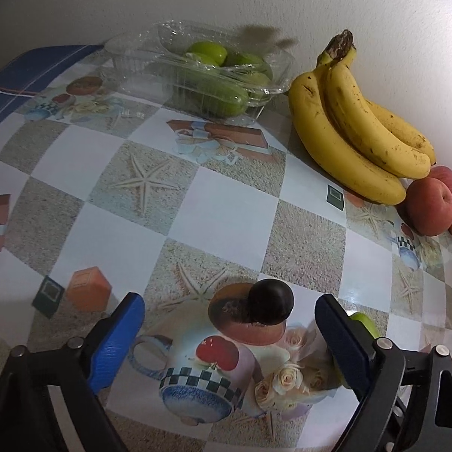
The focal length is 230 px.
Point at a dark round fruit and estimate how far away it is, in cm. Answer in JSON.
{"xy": [271, 296], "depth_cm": 12.6}
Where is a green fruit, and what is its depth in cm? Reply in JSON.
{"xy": [215, 51], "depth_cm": 21.4}
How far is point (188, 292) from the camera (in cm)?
13.8
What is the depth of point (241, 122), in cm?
21.4
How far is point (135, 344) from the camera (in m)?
0.12
